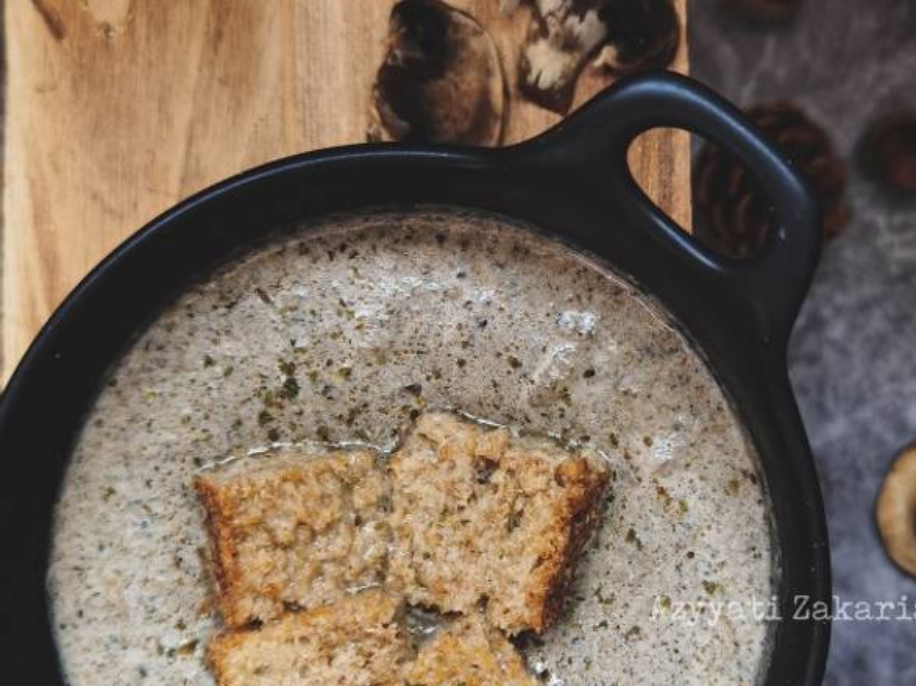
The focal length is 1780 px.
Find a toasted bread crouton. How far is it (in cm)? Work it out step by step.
Location: (490, 519)
Endpoints: (390, 463), (573, 565)
Size in the image = √((573 - 390)² + (565 - 463)²) = 210 px
Real size ≈ 3.7 cm
Depth = focal length · real size / size in the image = 1780 · 3.7 / 210 = 31.4 cm
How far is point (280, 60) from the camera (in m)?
0.325
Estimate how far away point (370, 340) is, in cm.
32.0
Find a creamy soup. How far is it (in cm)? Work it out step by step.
Location: (367, 387)
Endpoints: (61, 499), (766, 543)
Size in the image = √((766 - 61)² + (543 - 499)²) = 706 px
Real size ≈ 12.8 cm
Depth = focal length · real size / size in the image = 1780 · 12.8 / 706 = 32.3 cm
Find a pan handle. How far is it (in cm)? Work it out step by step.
Location: (724, 128)
Endpoints: (593, 100), (809, 284)
Size in the image = √((809 - 593)² + (284 - 100)²) = 284 px
Real size ≈ 4.7 cm
Depth = focal length · real size / size in the image = 1780 · 4.7 / 284 = 29.5 cm
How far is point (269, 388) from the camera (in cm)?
32.0
